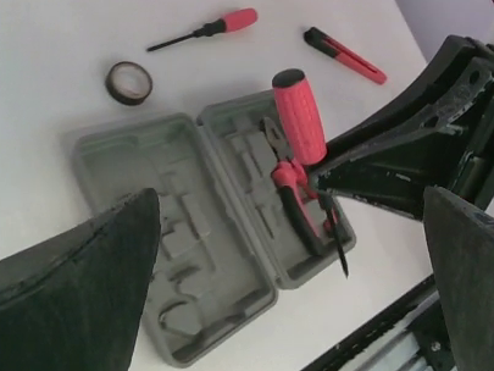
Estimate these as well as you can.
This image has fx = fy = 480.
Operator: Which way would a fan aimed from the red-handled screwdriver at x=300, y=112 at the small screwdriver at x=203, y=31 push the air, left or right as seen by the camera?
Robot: left
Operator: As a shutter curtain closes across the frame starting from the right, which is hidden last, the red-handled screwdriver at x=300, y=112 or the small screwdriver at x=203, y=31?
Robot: the small screwdriver
